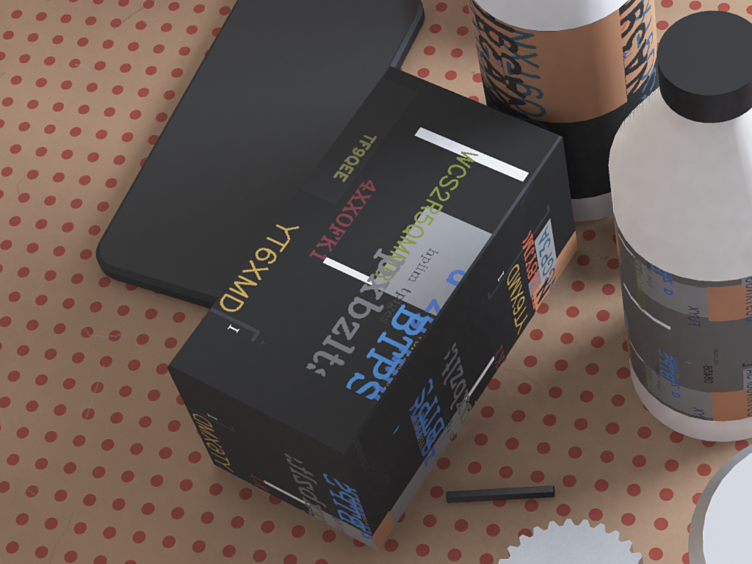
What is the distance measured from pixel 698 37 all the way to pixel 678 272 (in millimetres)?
77

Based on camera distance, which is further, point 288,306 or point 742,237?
point 288,306

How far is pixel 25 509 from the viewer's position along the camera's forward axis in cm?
73.7

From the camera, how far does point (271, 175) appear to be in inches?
31.01

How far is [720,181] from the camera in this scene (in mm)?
596

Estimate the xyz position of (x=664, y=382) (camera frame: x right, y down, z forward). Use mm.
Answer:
(96, 34, 688)

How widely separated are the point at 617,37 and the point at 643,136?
0.085 meters

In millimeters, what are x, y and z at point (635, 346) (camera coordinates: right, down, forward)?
(86, 21, 689)

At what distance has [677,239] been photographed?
0.609 m

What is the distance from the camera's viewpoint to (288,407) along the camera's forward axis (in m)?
0.659

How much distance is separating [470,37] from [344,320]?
18.8 centimetres

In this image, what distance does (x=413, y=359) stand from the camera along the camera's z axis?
0.665 meters

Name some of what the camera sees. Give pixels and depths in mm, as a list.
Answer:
- box (380, 304): 674 mm

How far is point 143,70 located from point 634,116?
27.8cm

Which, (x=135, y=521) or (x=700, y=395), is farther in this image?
(x=135, y=521)

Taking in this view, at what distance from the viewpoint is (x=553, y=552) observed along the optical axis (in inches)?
26.51

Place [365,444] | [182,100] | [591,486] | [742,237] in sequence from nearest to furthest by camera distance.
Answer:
[742,237]
[365,444]
[591,486]
[182,100]

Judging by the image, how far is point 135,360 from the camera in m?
0.763
